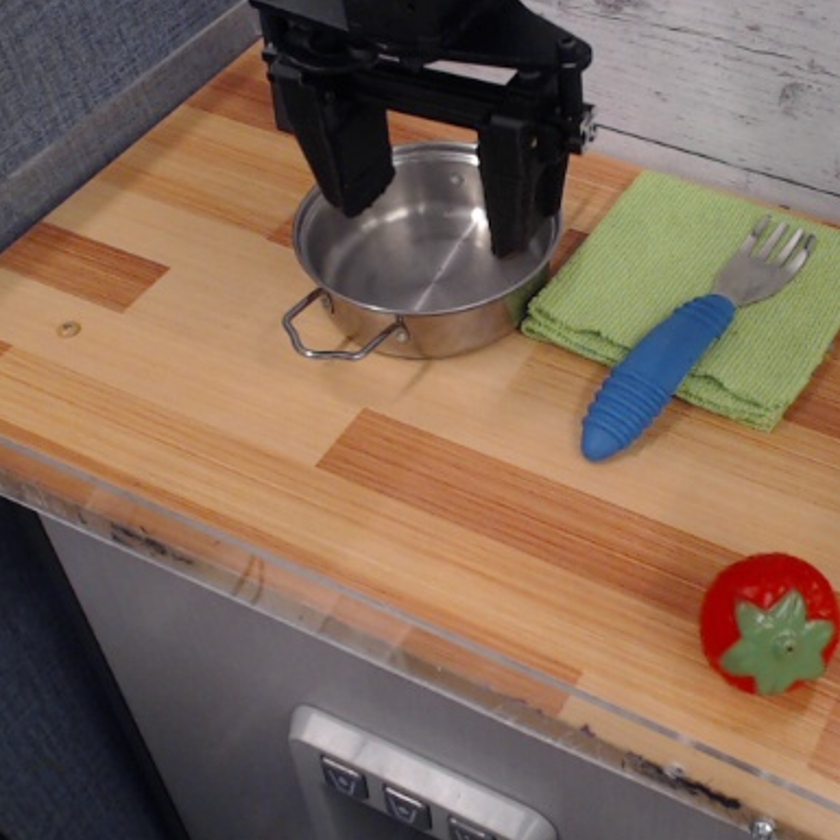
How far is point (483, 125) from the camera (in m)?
0.344
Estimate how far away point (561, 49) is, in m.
0.335
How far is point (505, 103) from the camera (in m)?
0.344
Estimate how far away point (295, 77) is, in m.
0.362
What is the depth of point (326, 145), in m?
0.375
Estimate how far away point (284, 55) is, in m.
0.366
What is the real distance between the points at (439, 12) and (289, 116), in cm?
6.5
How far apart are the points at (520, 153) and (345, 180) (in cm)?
6.9
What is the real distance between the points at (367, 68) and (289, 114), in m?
0.027
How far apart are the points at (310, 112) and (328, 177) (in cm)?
2.3
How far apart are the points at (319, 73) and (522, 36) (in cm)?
6.2
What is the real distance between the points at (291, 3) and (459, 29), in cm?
4.9
